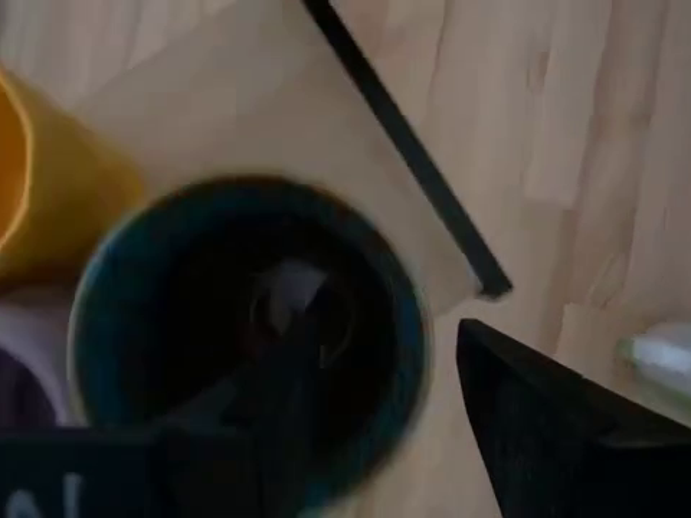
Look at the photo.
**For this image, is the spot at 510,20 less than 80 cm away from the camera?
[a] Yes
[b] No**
[a] Yes

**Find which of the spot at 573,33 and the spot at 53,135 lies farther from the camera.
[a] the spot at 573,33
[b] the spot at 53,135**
[a] the spot at 573,33

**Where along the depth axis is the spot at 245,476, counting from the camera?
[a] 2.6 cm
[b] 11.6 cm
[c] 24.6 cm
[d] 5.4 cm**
[d] 5.4 cm

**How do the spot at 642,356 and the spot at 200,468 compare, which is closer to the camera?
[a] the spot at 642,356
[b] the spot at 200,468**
[b] the spot at 200,468

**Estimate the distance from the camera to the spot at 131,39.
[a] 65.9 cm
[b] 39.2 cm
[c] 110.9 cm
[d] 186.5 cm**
[b] 39.2 cm

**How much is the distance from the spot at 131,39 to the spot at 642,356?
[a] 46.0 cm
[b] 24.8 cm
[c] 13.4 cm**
[a] 46.0 cm

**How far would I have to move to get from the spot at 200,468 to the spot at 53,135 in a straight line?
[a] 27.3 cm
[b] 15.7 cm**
[b] 15.7 cm

